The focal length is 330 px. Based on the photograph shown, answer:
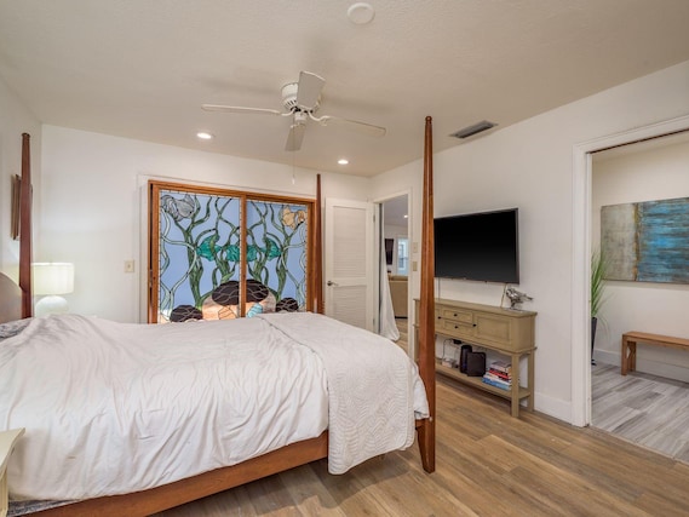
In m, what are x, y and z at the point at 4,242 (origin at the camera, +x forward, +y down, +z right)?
(2.39, -0.11, -2.36)

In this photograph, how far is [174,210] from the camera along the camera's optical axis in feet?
12.0

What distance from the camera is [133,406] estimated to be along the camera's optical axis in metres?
1.37

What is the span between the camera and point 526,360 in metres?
2.84

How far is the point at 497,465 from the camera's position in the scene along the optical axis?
6.64 feet

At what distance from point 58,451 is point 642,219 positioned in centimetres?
501

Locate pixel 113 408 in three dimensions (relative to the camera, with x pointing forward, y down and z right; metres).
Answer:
(1.34, 0.59, -0.91)

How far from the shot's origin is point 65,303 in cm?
288

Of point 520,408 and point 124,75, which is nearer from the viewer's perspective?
point 124,75

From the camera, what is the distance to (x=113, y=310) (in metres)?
3.35

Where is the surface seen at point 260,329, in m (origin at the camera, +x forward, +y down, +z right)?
(2.47, 0.53, -0.61)

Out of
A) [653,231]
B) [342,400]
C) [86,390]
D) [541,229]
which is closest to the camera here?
[86,390]

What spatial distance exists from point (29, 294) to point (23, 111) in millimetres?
1469

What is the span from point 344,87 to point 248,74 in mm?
641

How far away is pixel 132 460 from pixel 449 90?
2.74 m

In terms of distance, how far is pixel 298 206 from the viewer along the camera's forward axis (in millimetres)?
4451

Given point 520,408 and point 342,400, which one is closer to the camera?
point 342,400

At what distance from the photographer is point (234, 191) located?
3.98 metres

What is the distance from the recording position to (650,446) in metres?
2.17

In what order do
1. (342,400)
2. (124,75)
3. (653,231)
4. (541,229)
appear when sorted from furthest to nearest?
1. (653,231)
2. (541,229)
3. (124,75)
4. (342,400)

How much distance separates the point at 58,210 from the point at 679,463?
5.19m

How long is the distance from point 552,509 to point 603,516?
0.75 feet

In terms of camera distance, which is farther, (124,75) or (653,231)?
(653,231)
